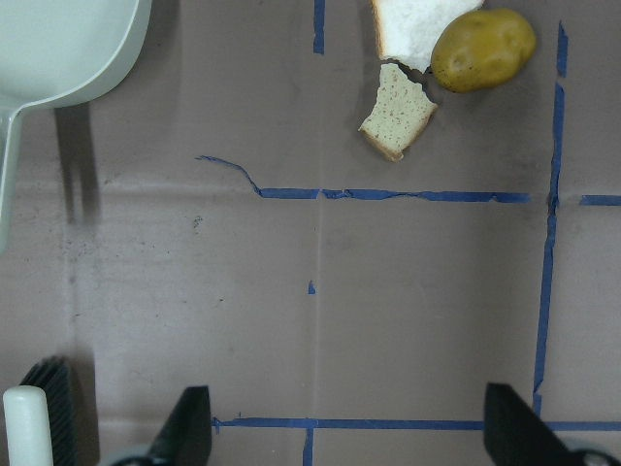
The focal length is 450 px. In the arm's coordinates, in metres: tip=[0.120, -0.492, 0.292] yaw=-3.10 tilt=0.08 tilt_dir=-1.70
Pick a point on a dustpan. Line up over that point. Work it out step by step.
Dustpan: pixel (68, 50)
Going straight down, the gripper lands at: (321, 280)
Offset right in the image ≈ -0.238 m
Offset up in the image ≈ 0.229 m
Image right, in the arm's axes = (cos(yaw), sin(yaw)) = (cos(-3.10), sin(-3.10)) = (-0.999, -0.042)
Image up, in the arm's axes = (-sin(yaw), cos(yaw)) = (0.042, -0.999)
Move = offset right × image right + offset up × image up = -0.238 × (-0.999, -0.042) + 0.229 × (0.042, -0.999) = (0.247, -0.219) m
Target = tip + move = (0.120, -0.492) + (0.247, -0.219) = (0.367, -0.711) m
Length of the move = √(0.247² + (-0.219)²) = 0.330 m
Lined up before moving (within 0.02 m)? 0.330 ≥ 0.02, so no
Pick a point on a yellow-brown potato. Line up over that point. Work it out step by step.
Yellow-brown potato: pixel (486, 46)
Going straight down, the gripper lands at: (321, 280)
Offset right in the image ≈ 0.144 m
Offset up in the image ≈ 0.206 m
Image right, in the arm's axes = (cos(yaw), sin(yaw)) = (cos(-3.10), sin(-3.10)) = (-0.999, -0.042)
Image up, in the arm's axes = (-sin(yaw), cos(yaw)) = (0.042, -0.999)
Move = offset right × image right + offset up × image up = 0.144 × (-0.999, -0.042) + 0.206 × (0.042, -0.999) = (-0.135, -0.212) m
Target = tip + move = (0.120, -0.492) + (-0.135, -0.212) = (-0.015, -0.704) m
Length of the move = √((-0.135)² + (-0.212)²) = 0.251 m
Lined up before moving (within 0.02 m)? 0.251 ≥ 0.02, so no
